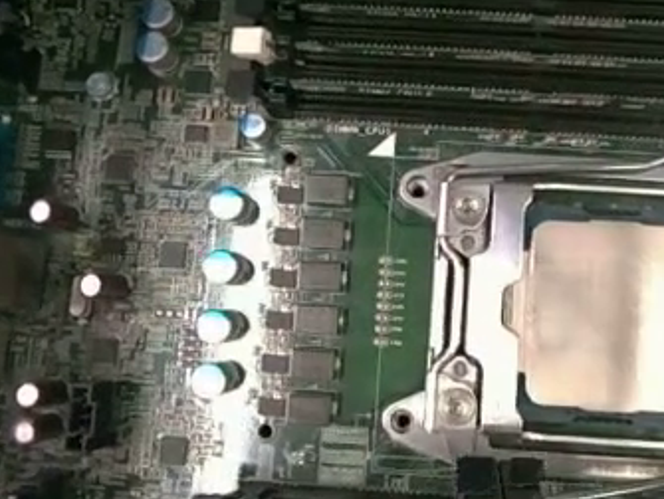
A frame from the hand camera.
Distance of the spot at <559, 321> from the lens (cm)?
Answer: 17.7
The spot at <191, 389> is how far from the camera (cm)?
Answer: 19.6
Estimate how far from the lens the spot at <643, 470> is. (Unit: cm)
Answer: 17.6
please estimate depth for the spot at <552, 270>
(Unit: cm)
Answer: 17.8
